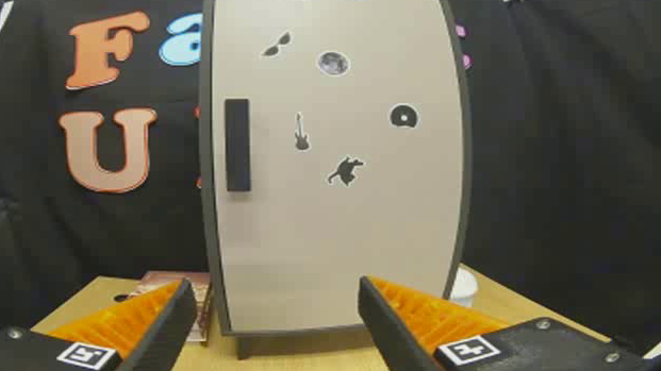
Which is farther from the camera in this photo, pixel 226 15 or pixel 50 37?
pixel 50 37

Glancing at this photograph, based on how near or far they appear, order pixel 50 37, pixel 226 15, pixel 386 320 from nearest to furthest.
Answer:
pixel 386 320
pixel 226 15
pixel 50 37

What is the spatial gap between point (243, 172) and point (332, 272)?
0.209 m

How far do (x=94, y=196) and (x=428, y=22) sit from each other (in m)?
0.974

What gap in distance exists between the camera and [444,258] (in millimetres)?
529

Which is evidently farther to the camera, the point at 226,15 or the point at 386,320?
the point at 226,15

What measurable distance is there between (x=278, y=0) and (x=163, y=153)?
66.5cm

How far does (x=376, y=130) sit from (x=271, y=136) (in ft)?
0.478

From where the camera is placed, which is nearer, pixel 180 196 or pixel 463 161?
pixel 463 161

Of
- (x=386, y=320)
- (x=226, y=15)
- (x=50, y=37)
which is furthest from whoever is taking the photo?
(x=50, y=37)

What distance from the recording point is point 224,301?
0.448 meters

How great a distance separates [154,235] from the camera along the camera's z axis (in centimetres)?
90.5

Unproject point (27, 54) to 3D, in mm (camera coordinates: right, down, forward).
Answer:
(-909, -438, 649)

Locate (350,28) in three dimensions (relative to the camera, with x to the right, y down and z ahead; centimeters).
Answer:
(3.7, -25.3, 44.0)

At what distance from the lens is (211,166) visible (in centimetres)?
41.3

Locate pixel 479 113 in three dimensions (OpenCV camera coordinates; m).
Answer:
(0.548, -0.277, 1.125)

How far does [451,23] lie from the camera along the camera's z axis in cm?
48.2

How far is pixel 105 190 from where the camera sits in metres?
0.827

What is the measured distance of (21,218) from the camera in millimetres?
704

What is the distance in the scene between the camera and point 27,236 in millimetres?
717

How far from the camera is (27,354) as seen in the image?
0.055 m

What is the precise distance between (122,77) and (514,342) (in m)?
1.068

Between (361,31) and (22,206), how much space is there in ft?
3.434
